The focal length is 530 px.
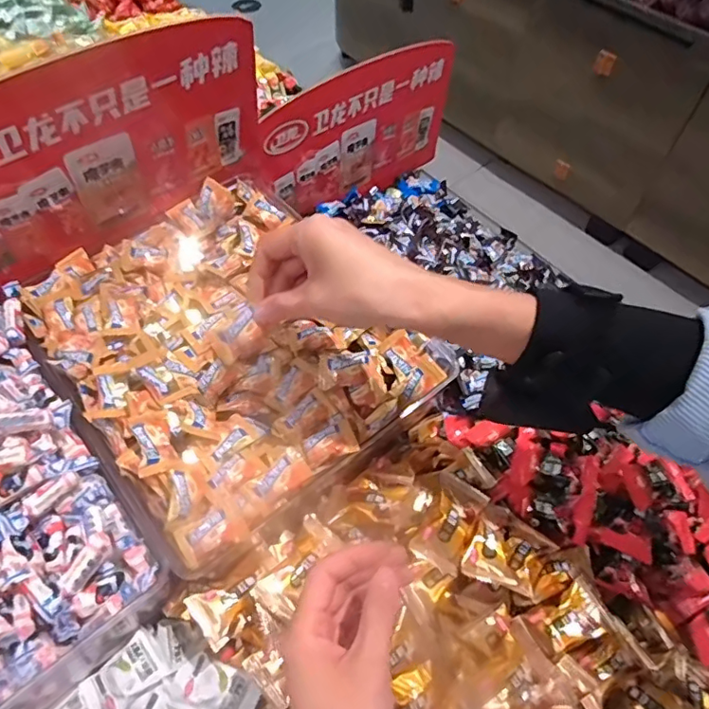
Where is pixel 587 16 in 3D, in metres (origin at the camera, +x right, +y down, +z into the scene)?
(0.723, -1.050, 1.641)

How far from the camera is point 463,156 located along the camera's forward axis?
235.1cm

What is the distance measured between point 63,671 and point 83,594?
3.21 inches

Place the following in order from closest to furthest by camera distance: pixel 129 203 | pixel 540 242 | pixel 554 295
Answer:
pixel 554 295 → pixel 129 203 → pixel 540 242

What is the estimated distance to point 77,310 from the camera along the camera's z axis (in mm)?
427

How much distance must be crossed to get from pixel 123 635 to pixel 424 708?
8.21 inches

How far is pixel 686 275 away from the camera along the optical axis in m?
1.793

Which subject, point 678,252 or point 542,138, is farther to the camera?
point 542,138

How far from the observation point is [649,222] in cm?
179.3

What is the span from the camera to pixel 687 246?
1.740m

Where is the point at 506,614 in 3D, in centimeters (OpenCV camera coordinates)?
(10.7, 18.3, 37.2)

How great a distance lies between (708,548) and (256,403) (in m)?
0.380

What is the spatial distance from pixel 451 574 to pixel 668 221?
177.8 centimetres

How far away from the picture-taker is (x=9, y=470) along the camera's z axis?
1.138 feet

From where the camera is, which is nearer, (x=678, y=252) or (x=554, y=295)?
(x=554, y=295)

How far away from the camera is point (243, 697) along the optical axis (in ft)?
1.193

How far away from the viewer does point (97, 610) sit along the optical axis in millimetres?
327

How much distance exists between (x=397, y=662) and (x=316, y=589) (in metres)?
0.097

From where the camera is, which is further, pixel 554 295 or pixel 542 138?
pixel 542 138

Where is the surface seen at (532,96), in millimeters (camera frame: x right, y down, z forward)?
(671, -975, 1993)

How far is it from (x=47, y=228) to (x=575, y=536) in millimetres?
483

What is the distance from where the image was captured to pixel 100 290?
43.1 cm

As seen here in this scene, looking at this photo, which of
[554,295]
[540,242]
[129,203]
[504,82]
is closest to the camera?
[554,295]
